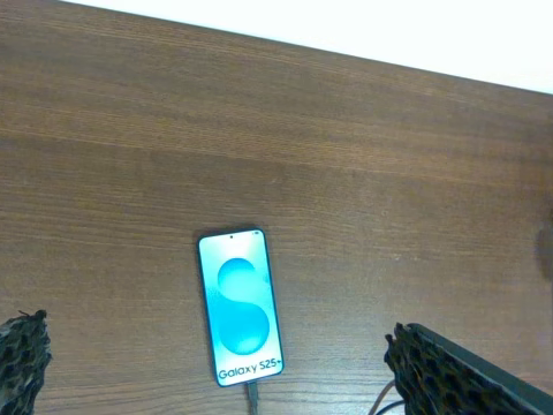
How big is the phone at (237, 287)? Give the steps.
Physical span ≈ 15.5 cm
Opposite edges: (230, 233), (251, 379)
Span in the image = sqrt((251 - 230)^2 + (379 - 233)^2) = 148 px
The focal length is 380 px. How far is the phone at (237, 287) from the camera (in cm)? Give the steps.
Distance from the camera = focal length * physical span / span in the image = 380 * 15.5 / 148 = 39.8 cm
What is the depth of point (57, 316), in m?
0.361
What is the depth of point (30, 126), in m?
0.372
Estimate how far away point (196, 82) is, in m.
0.419
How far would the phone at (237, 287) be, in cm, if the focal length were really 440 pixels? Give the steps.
Distance from the camera = focal length * physical span / span in the image = 440 * 15.5 / 148 = 46.1 cm
